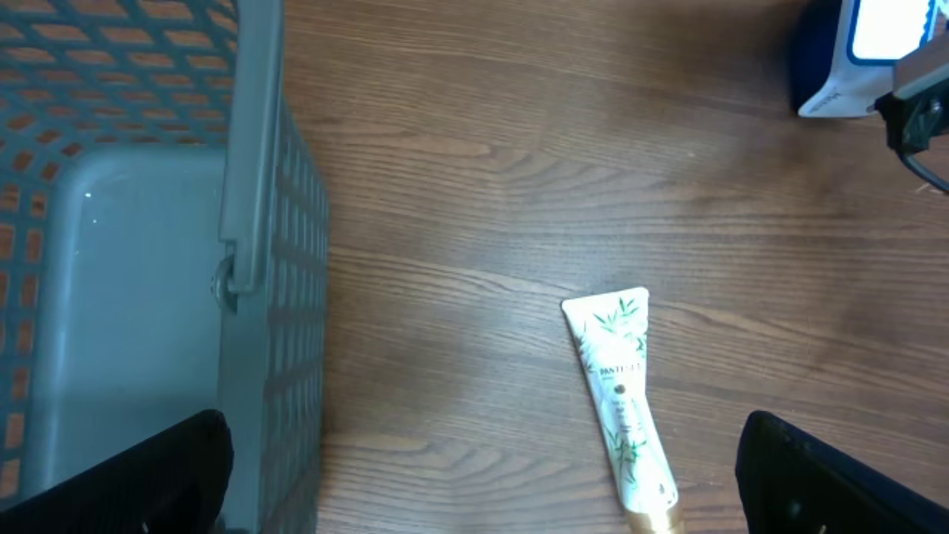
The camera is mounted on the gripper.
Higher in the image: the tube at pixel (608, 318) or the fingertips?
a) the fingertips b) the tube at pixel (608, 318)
b)
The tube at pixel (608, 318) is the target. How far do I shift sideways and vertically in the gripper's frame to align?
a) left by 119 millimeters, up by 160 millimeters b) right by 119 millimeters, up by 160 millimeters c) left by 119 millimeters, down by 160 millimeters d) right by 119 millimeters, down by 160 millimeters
d)
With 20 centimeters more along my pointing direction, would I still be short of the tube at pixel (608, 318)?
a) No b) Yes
b)
